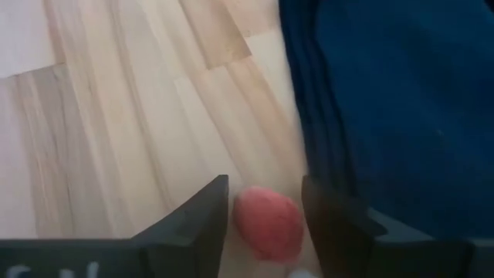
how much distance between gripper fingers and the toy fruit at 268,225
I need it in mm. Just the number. 24
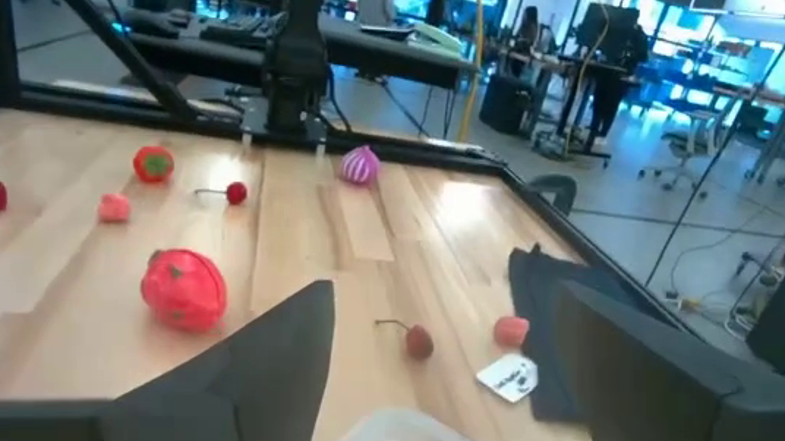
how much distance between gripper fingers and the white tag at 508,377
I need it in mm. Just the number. 274
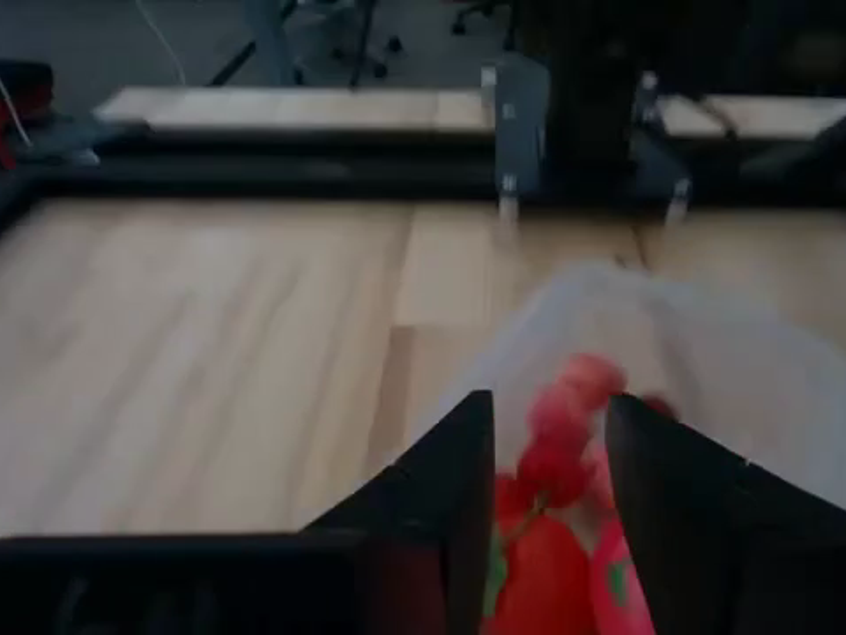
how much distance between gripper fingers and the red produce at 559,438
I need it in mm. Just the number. 103
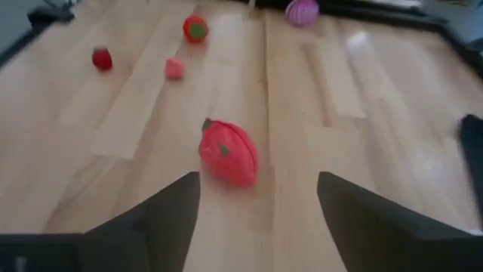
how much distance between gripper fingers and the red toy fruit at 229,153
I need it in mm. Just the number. 102
